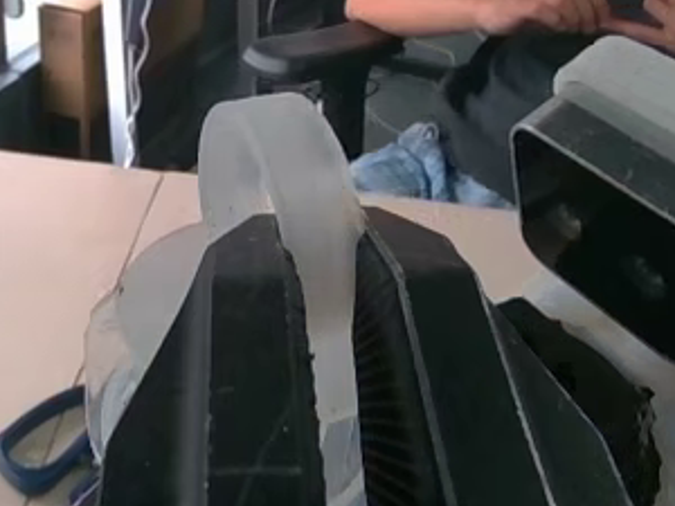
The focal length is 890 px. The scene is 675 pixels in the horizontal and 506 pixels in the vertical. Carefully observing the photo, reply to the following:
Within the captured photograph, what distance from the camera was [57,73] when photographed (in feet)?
4.52

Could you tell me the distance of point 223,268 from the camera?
0.268 feet

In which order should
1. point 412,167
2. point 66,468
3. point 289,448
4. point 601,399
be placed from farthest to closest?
1. point 412,167
2. point 66,468
3. point 601,399
4. point 289,448

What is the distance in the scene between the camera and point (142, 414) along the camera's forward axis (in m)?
0.07

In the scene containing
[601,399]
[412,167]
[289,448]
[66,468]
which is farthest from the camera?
[412,167]

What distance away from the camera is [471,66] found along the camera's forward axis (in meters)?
1.01

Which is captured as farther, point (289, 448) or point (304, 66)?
point (304, 66)

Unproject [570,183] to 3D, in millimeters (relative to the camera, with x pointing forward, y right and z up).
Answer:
(160, 40, 12)

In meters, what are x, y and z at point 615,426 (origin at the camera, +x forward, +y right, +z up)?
(0.179, 0.052, -0.033)

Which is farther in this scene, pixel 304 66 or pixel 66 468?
pixel 304 66

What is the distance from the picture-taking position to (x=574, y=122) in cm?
16.0

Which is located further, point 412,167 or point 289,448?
point 412,167

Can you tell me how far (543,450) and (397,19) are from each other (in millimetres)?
1008

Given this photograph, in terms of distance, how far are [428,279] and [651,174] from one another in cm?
7.9

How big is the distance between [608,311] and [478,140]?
0.78 meters

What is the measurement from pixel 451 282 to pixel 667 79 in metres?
0.09

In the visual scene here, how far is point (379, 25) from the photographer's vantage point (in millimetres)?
1053

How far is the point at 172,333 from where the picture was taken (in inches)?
2.97

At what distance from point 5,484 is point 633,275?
0.29 metres

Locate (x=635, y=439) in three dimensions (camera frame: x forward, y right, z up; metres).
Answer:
(0.178, 0.056, -0.035)

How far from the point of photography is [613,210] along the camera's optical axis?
0.500ft

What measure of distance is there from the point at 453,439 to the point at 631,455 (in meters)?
0.12

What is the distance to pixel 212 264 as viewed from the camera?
83mm
